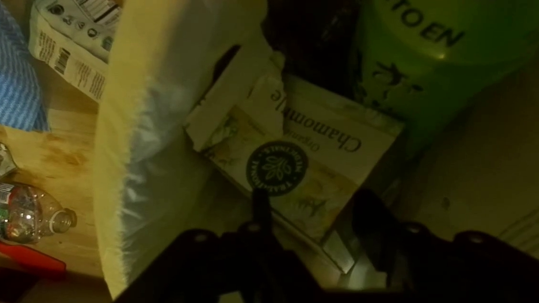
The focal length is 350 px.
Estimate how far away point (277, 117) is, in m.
0.17
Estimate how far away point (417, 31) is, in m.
0.11
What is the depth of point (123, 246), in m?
0.15
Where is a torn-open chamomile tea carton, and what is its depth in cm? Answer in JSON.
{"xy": [294, 141], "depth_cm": 16.4}
